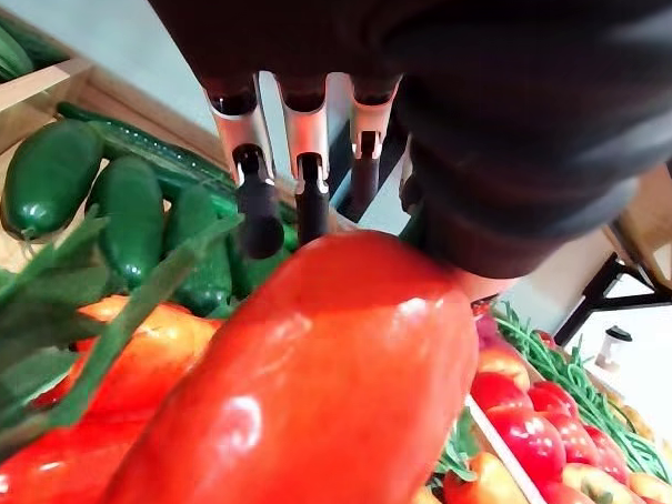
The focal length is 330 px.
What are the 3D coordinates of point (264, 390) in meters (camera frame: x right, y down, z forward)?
(-0.015, 0.029, 0.070)

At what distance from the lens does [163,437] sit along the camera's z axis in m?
0.072

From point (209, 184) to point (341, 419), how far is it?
36.4 cm

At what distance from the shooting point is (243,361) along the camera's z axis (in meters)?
0.071

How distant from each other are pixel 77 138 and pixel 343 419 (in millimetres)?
353

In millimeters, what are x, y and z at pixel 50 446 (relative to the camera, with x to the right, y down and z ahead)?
(-95, 65, 112)

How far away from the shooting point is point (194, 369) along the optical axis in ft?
0.248

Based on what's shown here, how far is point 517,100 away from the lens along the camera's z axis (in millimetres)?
48

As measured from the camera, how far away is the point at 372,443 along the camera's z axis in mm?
73

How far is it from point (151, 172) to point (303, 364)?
332 mm

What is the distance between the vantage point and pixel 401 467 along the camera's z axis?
0.260 ft

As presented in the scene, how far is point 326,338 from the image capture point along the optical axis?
0.074 m

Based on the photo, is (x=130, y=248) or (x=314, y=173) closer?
(x=314, y=173)

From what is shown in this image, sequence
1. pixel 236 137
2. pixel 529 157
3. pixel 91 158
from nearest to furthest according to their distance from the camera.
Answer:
pixel 529 157 < pixel 236 137 < pixel 91 158

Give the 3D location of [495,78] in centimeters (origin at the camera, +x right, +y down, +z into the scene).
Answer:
(2.3, -2.5, 4.7)

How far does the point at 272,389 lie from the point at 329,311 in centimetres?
2.0

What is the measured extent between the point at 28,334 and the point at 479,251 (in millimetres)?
172

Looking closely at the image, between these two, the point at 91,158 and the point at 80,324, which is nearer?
the point at 80,324

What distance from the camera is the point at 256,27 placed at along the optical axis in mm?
66

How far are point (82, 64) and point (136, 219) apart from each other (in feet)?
0.846

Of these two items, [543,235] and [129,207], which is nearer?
[543,235]

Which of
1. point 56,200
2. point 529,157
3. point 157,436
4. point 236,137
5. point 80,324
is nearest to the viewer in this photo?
point 529,157

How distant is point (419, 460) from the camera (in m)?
0.084
